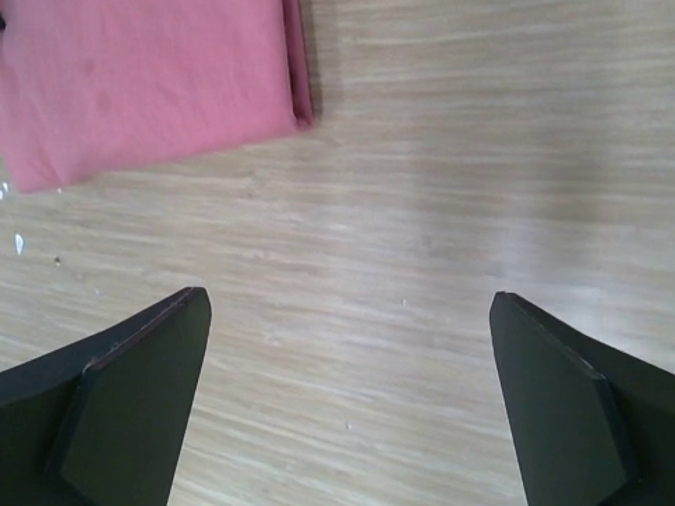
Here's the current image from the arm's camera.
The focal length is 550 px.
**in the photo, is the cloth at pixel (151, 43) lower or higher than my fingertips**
Higher

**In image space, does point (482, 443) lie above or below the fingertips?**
Below

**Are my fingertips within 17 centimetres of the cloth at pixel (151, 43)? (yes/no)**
No

